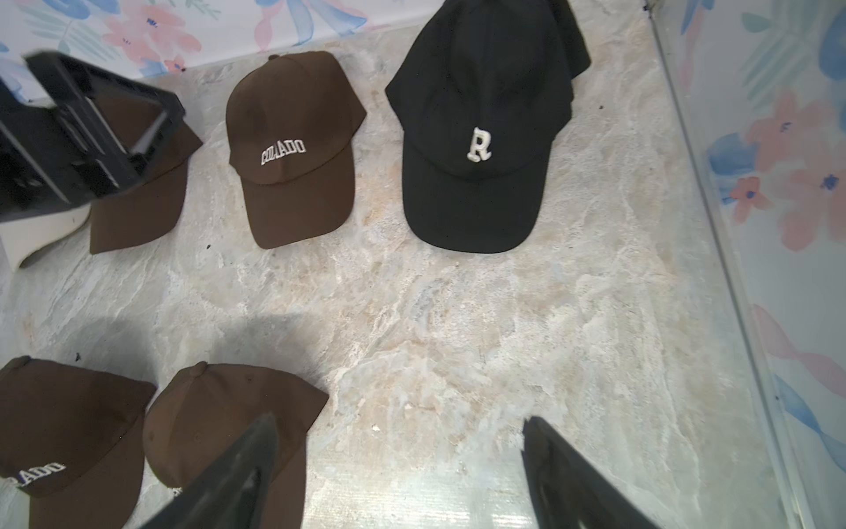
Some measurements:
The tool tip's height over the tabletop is 253 millimeters.
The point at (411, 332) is 0 millimeters above the tabletop.
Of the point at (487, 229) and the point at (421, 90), the point at (421, 90) is higher.
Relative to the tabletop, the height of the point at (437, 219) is 21 millimeters.
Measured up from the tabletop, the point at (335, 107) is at 31 millimeters.
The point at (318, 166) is 23 millimeters above the tabletop.
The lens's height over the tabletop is 357 millimeters.
